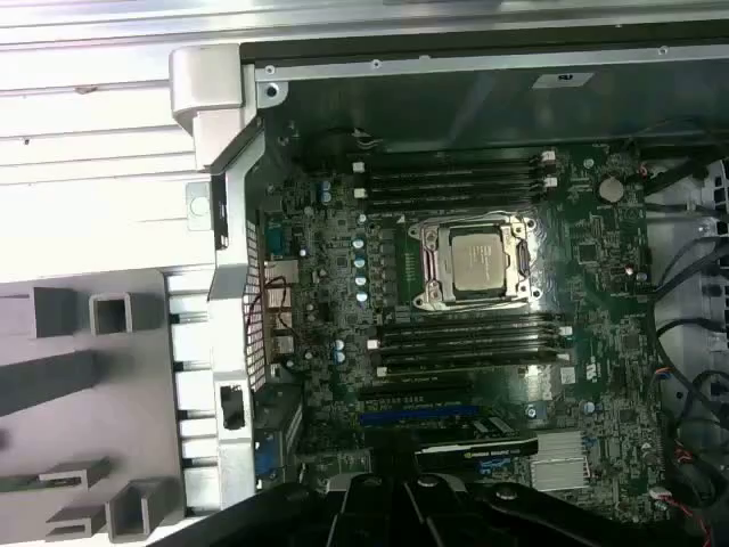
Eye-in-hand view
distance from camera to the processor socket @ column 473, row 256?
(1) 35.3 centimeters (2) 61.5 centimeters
1
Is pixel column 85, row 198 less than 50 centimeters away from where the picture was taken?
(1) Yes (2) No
1
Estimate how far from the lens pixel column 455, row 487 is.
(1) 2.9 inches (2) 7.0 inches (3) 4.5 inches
3
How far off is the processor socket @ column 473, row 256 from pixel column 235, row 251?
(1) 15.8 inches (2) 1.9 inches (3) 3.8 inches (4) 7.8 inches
4
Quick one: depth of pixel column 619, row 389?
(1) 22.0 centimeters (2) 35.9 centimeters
2
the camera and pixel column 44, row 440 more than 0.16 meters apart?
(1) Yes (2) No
1
